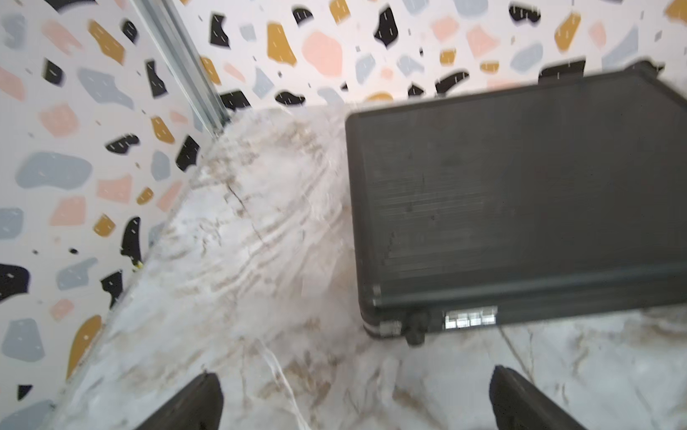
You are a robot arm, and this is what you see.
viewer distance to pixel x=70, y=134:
28.8 centimetres
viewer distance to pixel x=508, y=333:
19.8 centimetres
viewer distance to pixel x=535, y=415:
6.7 centimetres
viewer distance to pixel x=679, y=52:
34.6 centimetres
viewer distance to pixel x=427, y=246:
18.0 centimetres
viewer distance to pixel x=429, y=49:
38.4 centimetres
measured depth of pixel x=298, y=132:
39.1 centimetres
